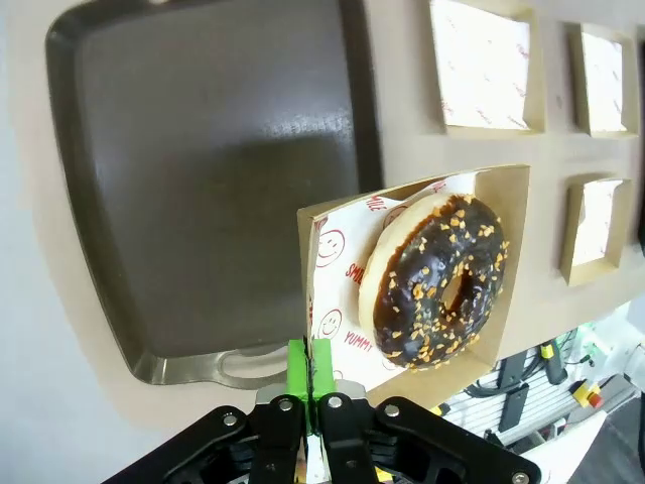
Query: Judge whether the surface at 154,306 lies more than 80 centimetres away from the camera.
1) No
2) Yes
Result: 1)
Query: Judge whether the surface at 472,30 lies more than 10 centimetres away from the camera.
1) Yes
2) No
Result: 1)
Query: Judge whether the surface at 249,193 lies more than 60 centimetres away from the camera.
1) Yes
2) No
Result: 2)
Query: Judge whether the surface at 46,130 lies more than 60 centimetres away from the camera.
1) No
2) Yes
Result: 1)
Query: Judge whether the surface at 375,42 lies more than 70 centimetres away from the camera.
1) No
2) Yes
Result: 1)
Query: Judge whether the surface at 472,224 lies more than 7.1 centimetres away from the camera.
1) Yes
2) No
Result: 1)
